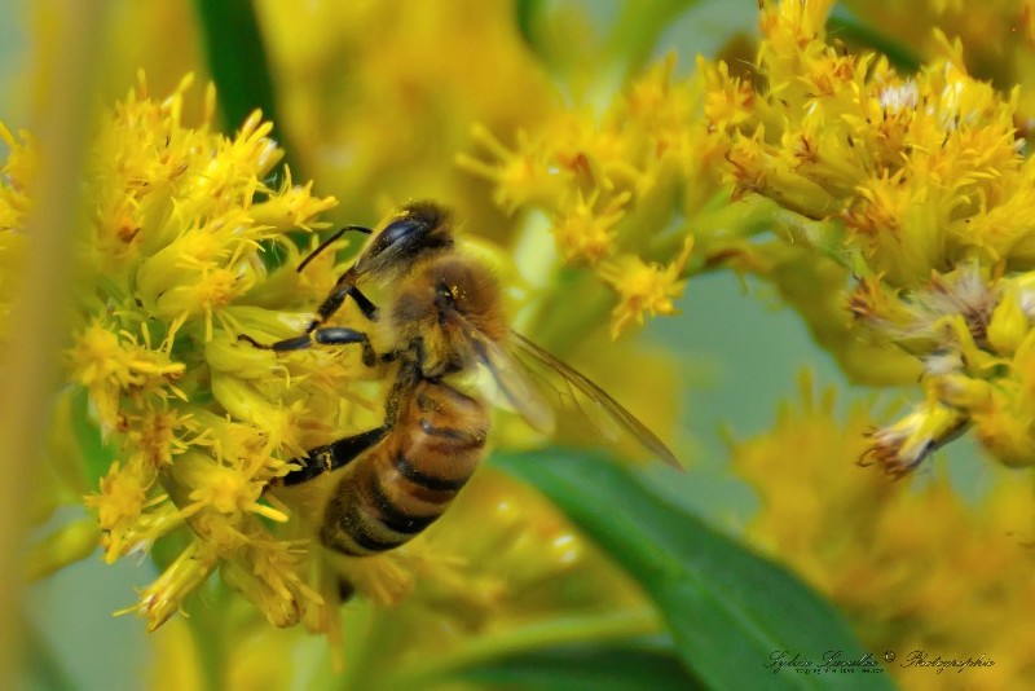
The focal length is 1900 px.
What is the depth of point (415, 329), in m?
0.07
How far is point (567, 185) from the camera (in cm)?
7.3
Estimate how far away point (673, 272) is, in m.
0.07
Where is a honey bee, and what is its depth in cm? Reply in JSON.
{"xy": [422, 392], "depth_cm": 7.0}
